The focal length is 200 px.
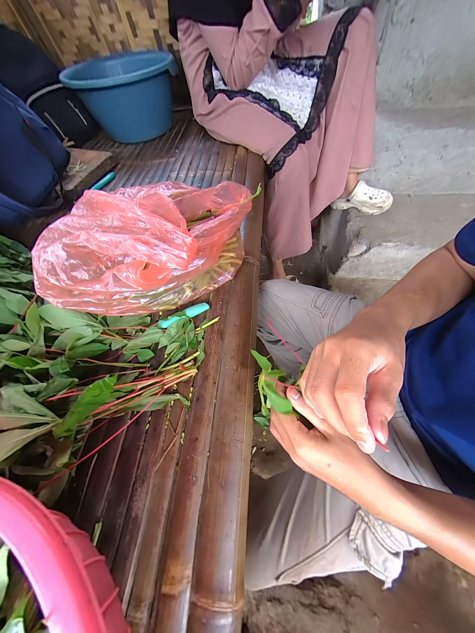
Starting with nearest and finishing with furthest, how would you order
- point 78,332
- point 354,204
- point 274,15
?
point 78,332
point 274,15
point 354,204

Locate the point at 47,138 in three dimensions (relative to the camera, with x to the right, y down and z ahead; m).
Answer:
(-0.528, -0.493, 0.555)

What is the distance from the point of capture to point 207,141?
0.72 m

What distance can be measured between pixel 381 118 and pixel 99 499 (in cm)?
149.1

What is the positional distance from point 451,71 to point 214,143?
2.938ft

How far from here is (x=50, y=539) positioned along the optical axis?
0.477 feet

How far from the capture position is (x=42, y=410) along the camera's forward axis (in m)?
0.28

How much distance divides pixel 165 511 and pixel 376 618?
75.9 cm

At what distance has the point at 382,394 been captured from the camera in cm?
16.3

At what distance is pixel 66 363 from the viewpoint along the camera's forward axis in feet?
1.06

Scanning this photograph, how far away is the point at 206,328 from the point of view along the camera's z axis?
0.37m

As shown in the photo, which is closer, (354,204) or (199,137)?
(199,137)

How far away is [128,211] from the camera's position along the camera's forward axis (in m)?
0.29

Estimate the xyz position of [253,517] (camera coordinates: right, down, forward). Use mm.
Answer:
(30, 374, 372)

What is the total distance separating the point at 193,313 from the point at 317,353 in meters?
0.25

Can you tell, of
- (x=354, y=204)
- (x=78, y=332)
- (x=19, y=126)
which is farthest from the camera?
(x=354, y=204)

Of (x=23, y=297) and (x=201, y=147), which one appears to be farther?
(x=201, y=147)

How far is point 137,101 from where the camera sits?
2.158 ft

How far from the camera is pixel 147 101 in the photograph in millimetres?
670

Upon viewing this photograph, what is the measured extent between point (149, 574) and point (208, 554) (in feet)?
0.25

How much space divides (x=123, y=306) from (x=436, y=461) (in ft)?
1.67

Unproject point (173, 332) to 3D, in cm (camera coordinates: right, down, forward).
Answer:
(-11.7, 3.0, 36.5)
